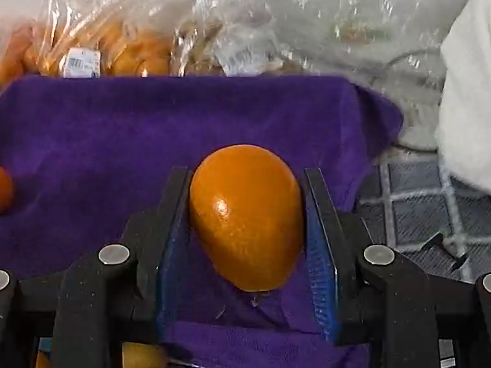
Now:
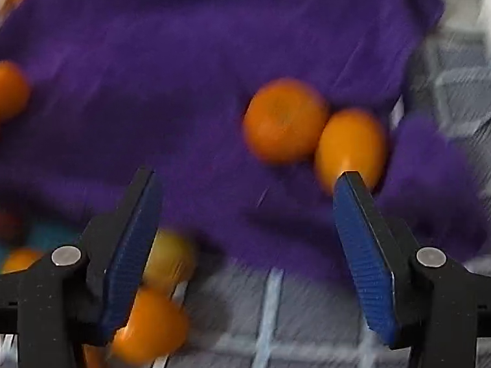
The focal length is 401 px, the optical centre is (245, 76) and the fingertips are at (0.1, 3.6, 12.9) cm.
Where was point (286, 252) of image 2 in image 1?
[242, 360]
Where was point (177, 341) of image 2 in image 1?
out of view
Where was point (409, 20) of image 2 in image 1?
[367, 138]
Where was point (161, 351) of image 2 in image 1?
out of view
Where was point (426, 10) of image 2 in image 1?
[386, 124]
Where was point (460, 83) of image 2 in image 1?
[411, 201]
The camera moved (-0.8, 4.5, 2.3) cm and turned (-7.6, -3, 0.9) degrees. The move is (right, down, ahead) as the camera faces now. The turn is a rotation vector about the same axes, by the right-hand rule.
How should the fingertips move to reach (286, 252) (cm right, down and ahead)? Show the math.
Same point in image 1: (242, 360)
Lens distortion: too large to triangulate
Depth ≈ 15.4 cm
Right of the camera ≈ 1.7 cm
Down from the camera ≈ 7.3 cm
From the fingertips = (right, down, depth) - fingertips = (1.7, 7.3, 15.4) - (0.1, 3.6, 12.9) = (1.6, 3.7, 2.5) cm
Would the fingertips close on that exact spot? no
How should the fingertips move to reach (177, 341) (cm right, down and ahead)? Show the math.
Same point in image 1: out of view, so can't triangulate
Depth ≈ 13.3 cm
Right of the camera ≈ -2.7 cm
Down from the camera ≈ 10.6 cm
From the fingertips = (right, down, depth) - fingertips = (-2.7, 10.6, 13.3) - (0.1, 3.6, 12.9) = (-2.8, 7.0, 0.4) cm
Would the fingertips close on that exact spot? no
